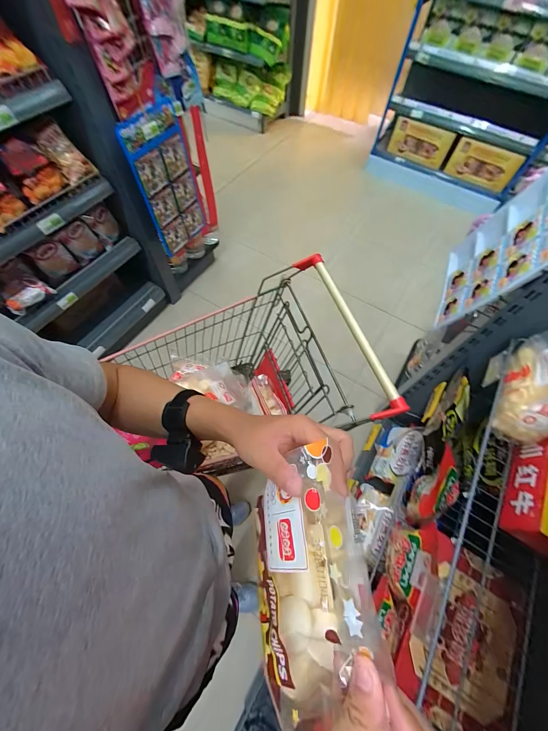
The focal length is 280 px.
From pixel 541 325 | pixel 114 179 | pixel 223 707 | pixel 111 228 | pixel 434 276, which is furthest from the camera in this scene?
pixel 434 276

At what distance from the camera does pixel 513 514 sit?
0.592 metres

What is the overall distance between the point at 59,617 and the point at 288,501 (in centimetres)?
17.0

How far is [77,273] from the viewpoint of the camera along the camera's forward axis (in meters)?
1.316

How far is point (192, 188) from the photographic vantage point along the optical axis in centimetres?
143.0

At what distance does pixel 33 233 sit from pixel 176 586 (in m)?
1.310

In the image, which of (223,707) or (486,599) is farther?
(223,707)

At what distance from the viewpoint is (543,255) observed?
1.890 feet

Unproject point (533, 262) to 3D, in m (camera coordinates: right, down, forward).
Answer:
(0.552, -0.220, 0.591)

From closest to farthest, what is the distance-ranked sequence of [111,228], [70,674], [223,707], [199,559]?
[70,674] → [199,559] → [223,707] → [111,228]

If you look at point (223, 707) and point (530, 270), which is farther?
point (223, 707)

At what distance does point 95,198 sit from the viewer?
118.2 centimetres

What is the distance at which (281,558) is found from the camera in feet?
0.779

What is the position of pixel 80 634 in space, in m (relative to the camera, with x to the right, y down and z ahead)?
(-0.127, 0.176, 0.182)

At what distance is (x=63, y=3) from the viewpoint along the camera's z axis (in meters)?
0.757

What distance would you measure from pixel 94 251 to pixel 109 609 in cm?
153.6

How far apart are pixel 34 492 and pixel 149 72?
1442mm

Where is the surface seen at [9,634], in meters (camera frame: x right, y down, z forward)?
(-0.148, 0.150, 0.155)

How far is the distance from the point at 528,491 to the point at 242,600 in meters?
1.140

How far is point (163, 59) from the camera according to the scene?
99.0 cm

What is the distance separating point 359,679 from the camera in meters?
0.170

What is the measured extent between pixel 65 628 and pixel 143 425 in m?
0.225

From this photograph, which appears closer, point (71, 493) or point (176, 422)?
point (71, 493)
